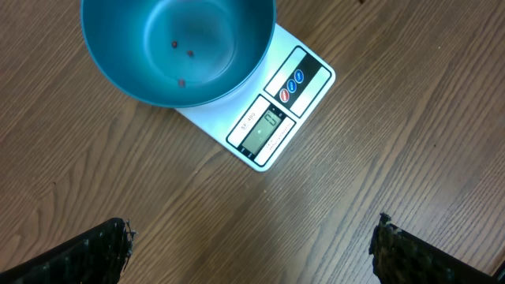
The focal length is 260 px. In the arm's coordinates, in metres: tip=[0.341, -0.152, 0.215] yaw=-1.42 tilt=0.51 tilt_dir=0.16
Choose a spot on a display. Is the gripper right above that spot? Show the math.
Display: at (269, 122)
Spot straight below the gripper: (253, 179)
Error right in the picture ≈ 0.017 m
Error up in the picture ≈ 0.068 m
Picture right, in the arm's axes = (cos(yaw), sin(yaw)) = (cos(-1.42), sin(-1.42)) = (0.150, -0.989)
Picture up, in the arm's axes = (-sin(yaw), cos(yaw)) = (0.989, 0.150)
Move = error right × picture right + error up × picture up = 0.017 × (0.150, -0.989) + 0.068 × (0.989, 0.150) = (0.070, -0.007) m
New position = tip + move = (0.341, -0.152) + (0.070, -0.007) = (0.411, -0.159) m
Distance to move = √(0.070² + (-0.007)²) = 0.070 m
Lined up (within 0.02 m)? 0.070 ≥ 0.02, so no
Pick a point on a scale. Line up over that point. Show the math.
Scale: at (253, 121)
Spot straight below the gripper: (253, 179)
Error right in the picture ≈ -0.001 m
Error up in the picture ≈ 0.069 m
Picture right, in the arm's axes = (cos(yaw), sin(yaw)) = (cos(-1.42), sin(-1.42)) = (0.150, -0.989)
Picture up, in the arm's axes = (-sin(yaw), cos(yaw)) = (0.989, 0.150)
Move = error right × picture right + error up × picture up = -0.001 × (0.150, -0.989) + 0.069 × (0.989, 0.150) = (0.068, 0.011) m
New position = tip + move = (0.341, -0.152) + (0.068, 0.011) = (0.409, -0.141) m
Distance to move = √(0.068² + 0.011²) = 0.069 m
Lined up to begin with (within 0.02 m)? 0.069 ≥ 0.02, so no
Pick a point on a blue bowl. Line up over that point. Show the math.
Blue bowl: at (218, 28)
Spot straight below the gripper: (253, 179)
Error right in the picture ≈ -0.041 m
Error up in the picture ≈ 0.170 m
Picture right, in the arm's axes = (cos(yaw), sin(yaw)) = (cos(-1.42), sin(-1.42)) = (0.150, -0.989)
Picture up, in the arm's axes = (-sin(yaw), cos(yaw)) = (0.989, 0.150)
Move = error right × picture right + error up × picture up = -0.041 × (0.150, -0.989) + 0.170 × (0.989, 0.150) = (0.162, 0.066) m
New position = tip + move = (0.341, -0.152) + (0.162, 0.066) = (0.503, -0.086) m
Distance to move = √(0.162² + 0.066²) = 0.175 m
Lined up to begin with (within 0.02 m)? 0.175 ≥ 0.02, so no
